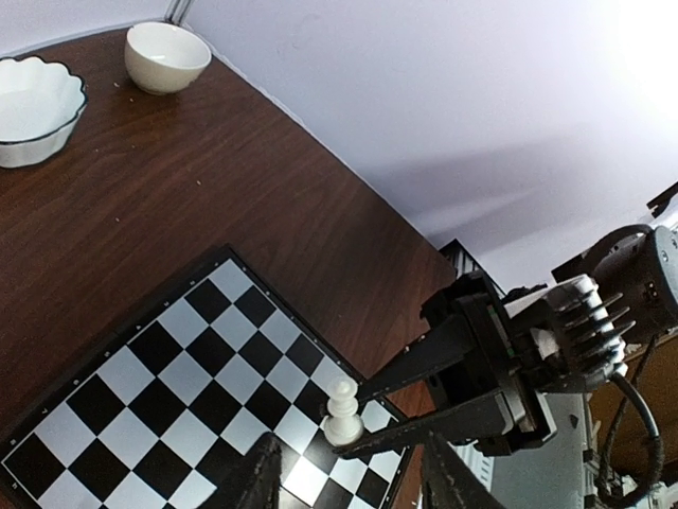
camera-to-spot at pixel (573, 154) distance: 19.5 in.
camera range to the spot at pixel (444, 460): 2.9 in.
3D dist the spot at pixel (573, 154) to the spot at pixel (561, 350): 21.2 in.
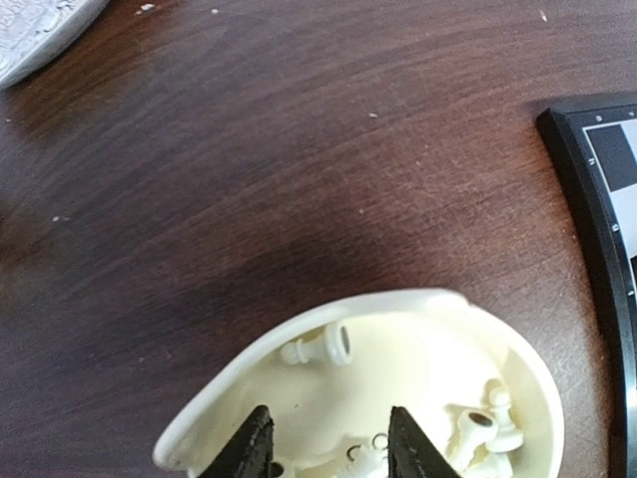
camera-to-spot at pixel (610, 142) distance: 4.6 in.
camera range to the spot at pixel (566, 407): 4.7 in.
3D dist the spot at pixel (610, 142) to the spot at pixel (283, 231): 6.4 in.
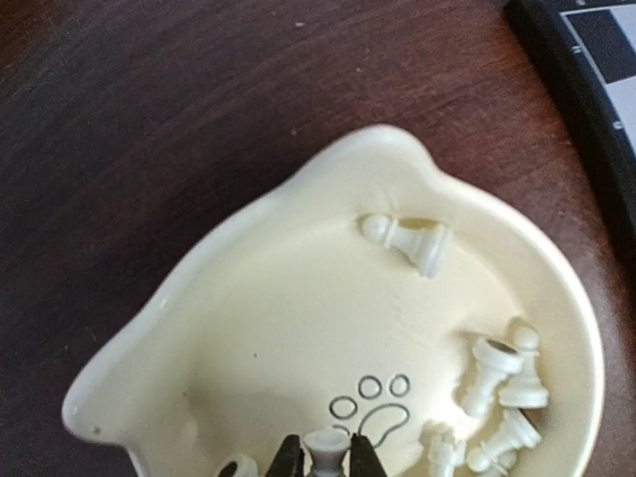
camera-to-spot at pixel (458, 446) distance: 3.9 in.
camera range to the spot at pixel (289, 444): 3.3 in.
3D dist the spot at pixel (209, 168) to the spot at pixel (289, 444): 3.5 in.
